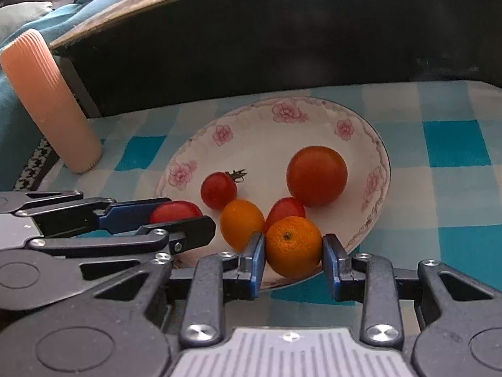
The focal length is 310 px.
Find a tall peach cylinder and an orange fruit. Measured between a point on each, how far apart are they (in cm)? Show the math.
Tall peach cylinder: at (51, 103), depth ≈ 26.3 cm
Orange fruit: at (292, 239), depth ≈ 13.5 cm
Gap in the image plane ≈ 28.5 cm
Depth gap = 26.3 - 13.5 = 12.8 cm
Distance = sqrt(gap in the image plane^2 + depth gap^2) = sqrt(28.5^2 + 12.8^2) = 31.2 cm
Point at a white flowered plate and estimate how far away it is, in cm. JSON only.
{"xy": [257, 137], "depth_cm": 28.9}
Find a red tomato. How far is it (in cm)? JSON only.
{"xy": [171, 211], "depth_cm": 17.8}
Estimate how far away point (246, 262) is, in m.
0.105
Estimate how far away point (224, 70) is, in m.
0.332
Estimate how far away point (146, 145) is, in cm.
34.5
